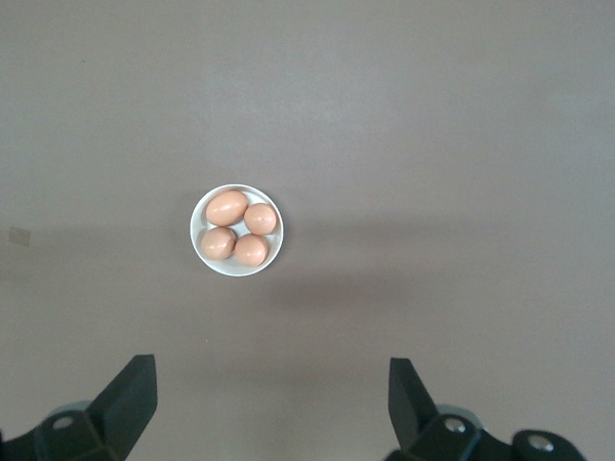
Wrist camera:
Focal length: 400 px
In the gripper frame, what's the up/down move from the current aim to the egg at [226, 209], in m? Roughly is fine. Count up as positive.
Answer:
0.04
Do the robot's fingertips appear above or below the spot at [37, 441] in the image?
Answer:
Above.
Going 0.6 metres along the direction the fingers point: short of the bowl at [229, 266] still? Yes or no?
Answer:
No.
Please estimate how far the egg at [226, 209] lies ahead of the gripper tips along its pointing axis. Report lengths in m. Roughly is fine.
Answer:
0.35
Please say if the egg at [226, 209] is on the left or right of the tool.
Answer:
left
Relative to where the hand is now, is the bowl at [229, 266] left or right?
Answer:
left
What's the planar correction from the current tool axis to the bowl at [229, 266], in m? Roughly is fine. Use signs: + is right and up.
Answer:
-0.08, -0.04
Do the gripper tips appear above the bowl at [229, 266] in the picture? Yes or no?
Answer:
No.
